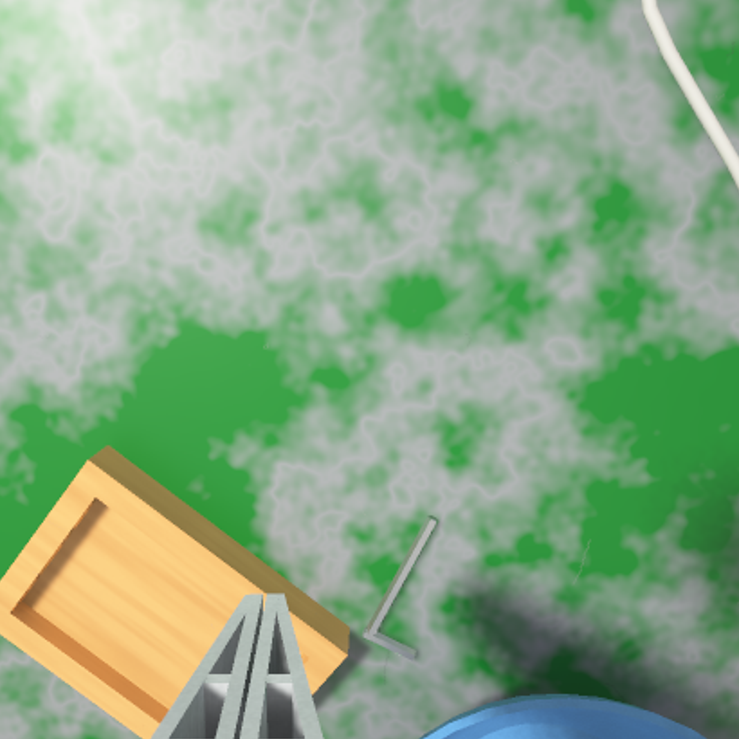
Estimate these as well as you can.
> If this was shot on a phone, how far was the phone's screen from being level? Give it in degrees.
10°
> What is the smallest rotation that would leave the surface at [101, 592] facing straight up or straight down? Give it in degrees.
0°
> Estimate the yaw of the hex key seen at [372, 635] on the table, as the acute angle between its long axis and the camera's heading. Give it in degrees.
24°
